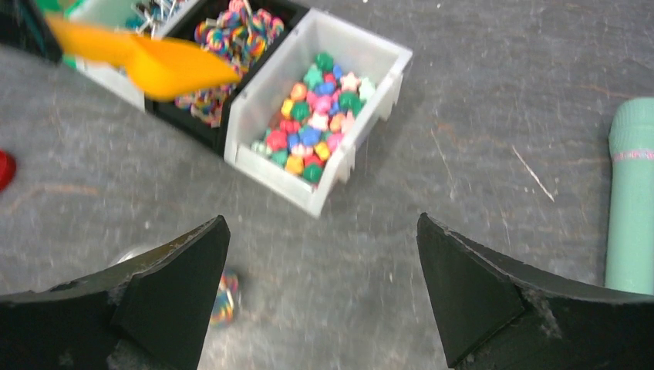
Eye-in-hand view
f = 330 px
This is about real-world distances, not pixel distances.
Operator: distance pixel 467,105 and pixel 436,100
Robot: about 3.6 centimetres
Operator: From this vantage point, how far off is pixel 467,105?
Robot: about 38.6 centimetres
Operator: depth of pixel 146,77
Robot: about 27.5 centimetres
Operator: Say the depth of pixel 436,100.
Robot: about 39.1 centimetres
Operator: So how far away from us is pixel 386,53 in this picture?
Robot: about 33.4 centimetres
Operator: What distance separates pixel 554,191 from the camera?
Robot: about 34.4 centimetres
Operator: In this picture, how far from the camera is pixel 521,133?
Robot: about 36.8 centimetres
